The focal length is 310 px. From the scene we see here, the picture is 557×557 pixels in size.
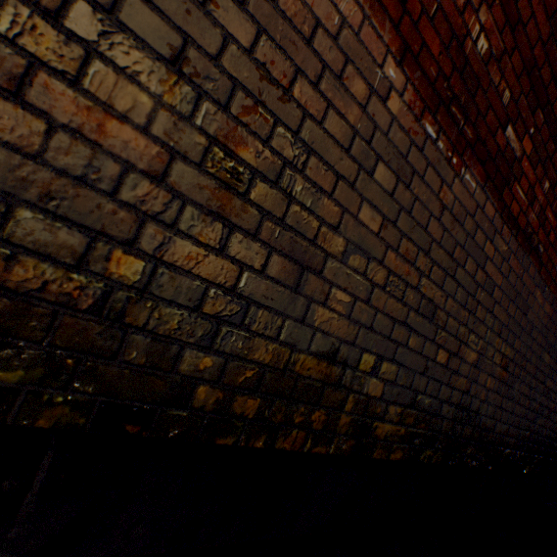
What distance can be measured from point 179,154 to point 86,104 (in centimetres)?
22

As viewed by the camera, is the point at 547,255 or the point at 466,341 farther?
the point at 547,255

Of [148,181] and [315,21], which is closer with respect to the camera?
[148,181]

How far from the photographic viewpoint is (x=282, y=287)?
1.07 m

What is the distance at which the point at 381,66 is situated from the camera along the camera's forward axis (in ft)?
4.07

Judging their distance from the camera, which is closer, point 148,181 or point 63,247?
point 63,247

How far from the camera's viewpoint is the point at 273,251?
1.03 meters

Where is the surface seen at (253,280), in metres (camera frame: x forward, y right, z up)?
(1.00, -0.08, -0.01)

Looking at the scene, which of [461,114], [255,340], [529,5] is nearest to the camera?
[255,340]

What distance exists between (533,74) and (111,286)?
8.45 ft

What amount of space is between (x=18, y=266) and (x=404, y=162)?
1410 millimetres

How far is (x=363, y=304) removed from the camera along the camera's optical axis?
4.37 feet

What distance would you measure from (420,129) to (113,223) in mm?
1345

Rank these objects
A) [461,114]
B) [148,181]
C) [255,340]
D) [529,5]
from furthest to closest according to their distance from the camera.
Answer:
1. [529,5]
2. [461,114]
3. [255,340]
4. [148,181]

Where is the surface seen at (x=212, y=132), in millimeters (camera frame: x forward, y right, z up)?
(879, -184, 404)

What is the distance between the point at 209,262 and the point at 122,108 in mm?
427

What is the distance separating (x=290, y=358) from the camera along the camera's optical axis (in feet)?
3.67

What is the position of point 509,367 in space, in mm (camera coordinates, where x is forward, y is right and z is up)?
(2418, 1768, -687)

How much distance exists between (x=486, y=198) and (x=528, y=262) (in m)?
0.90

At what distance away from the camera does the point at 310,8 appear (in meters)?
1.03

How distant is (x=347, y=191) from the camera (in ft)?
3.96

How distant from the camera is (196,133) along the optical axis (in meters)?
0.85

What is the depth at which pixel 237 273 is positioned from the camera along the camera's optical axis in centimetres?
96
